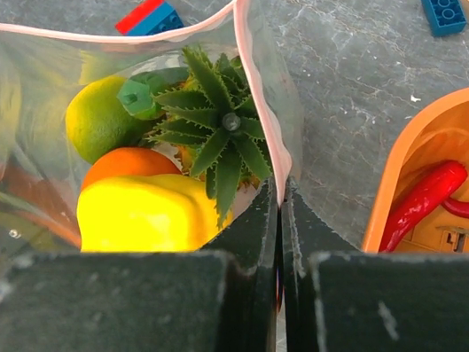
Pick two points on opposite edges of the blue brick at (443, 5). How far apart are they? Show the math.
Actual span ~ 3.8 cm
Opposite edges: (424, 12), (458, 1)
Span in the image = sqrt((458 - 424)**2 + (12 - 1)**2) = 36 px
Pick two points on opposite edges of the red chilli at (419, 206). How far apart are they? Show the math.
Actual span ~ 2.3 cm
Opposite edges: (407, 194), (427, 214)
Span in the image = sqrt((427 - 407)**2 + (214 - 194)**2) = 28 px
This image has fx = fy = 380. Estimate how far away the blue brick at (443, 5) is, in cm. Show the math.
Depth = focal length * actual span / span in the image = 380 * 3.8 / 36 = 40.1 cm
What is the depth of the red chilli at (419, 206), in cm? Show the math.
Depth = focal length * actual span / span in the image = 380 * 2.3 / 28 = 31.2 cm
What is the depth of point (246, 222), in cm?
9.6
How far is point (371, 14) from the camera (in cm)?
45.1
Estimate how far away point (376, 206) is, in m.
0.21
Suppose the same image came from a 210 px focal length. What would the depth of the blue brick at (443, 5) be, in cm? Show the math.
Depth = focal length * actual span / span in the image = 210 * 3.8 / 36 = 22.2 cm
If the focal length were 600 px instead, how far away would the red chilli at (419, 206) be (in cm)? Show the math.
Depth = focal length * actual span / span in the image = 600 * 2.3 / 28 = 49.3 cm
